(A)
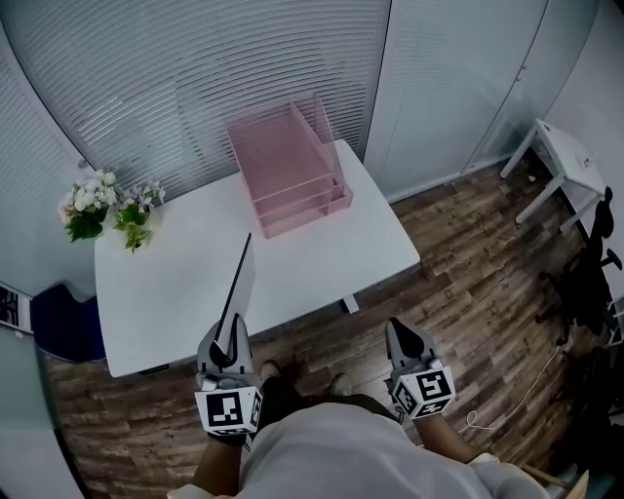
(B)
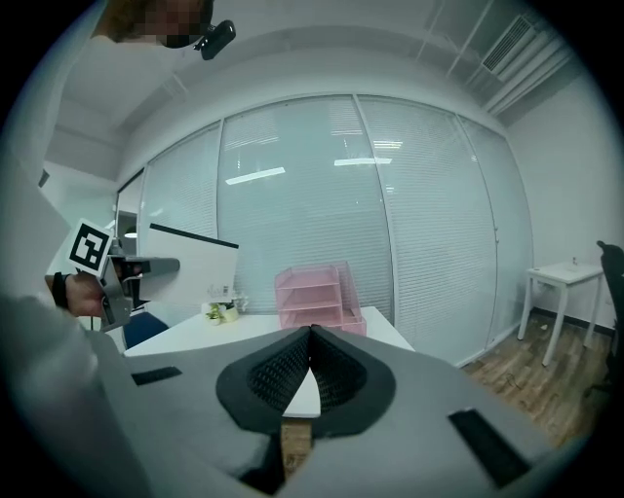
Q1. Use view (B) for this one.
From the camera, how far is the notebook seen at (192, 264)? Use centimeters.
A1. 23.8

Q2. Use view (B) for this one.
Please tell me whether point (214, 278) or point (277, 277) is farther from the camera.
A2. point (277, 277)

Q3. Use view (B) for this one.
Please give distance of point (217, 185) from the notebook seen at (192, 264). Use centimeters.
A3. 91.6

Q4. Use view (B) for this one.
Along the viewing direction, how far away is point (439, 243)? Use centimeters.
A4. 78.2

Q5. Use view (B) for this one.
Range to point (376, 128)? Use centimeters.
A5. 83.7

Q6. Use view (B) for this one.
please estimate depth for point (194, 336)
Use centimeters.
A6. 53.1

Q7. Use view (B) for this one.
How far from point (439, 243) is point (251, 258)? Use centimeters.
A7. 120.4

